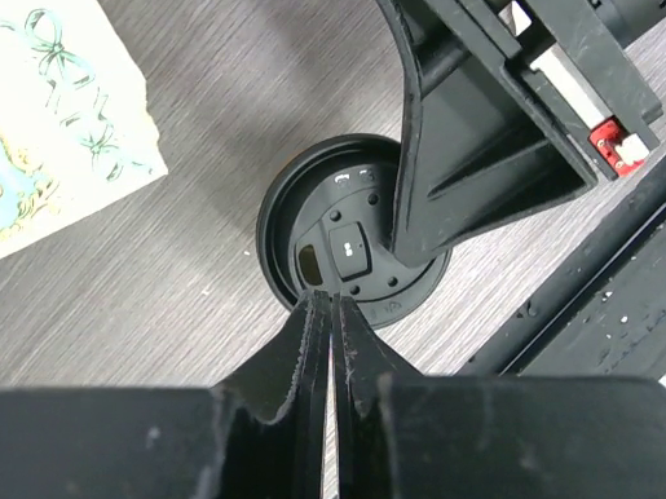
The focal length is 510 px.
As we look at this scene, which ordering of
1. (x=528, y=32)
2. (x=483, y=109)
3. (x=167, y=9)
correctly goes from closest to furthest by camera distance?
(x=528, y=32) < (x=483, y=109) < (x=167, y=9)

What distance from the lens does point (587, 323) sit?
380 millimetres

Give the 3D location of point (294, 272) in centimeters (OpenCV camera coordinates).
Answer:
(-1.6, 0.9, 21.0)

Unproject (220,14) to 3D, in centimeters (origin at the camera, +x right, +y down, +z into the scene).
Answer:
(-6.0, -12.5, 26.7)

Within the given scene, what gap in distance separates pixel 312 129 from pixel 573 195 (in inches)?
6.65

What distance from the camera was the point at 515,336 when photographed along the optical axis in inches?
15.30

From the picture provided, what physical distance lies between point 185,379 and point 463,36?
26.7cm

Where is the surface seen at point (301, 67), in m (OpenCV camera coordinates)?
(-0.017, -0.102, 0.284)

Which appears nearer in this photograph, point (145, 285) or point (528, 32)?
point (528, 32)

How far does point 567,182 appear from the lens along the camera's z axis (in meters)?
0.16

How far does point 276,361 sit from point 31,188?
0.437 feet

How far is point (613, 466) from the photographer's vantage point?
0.102ft

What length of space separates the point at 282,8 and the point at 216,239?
135 millimetres

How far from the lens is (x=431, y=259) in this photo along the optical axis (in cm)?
20.4

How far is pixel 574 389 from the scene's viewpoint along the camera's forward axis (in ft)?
0.11

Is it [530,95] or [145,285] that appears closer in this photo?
[530,95]

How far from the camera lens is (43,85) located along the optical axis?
167mm

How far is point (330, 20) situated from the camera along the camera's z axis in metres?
0.28

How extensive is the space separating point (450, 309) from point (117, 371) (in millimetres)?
219

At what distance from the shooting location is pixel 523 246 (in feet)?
1.14

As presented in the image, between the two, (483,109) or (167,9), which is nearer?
(483,109)

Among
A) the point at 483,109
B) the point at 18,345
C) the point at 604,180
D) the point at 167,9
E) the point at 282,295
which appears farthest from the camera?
the point at 604,180

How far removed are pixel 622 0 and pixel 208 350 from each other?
0.909 feet
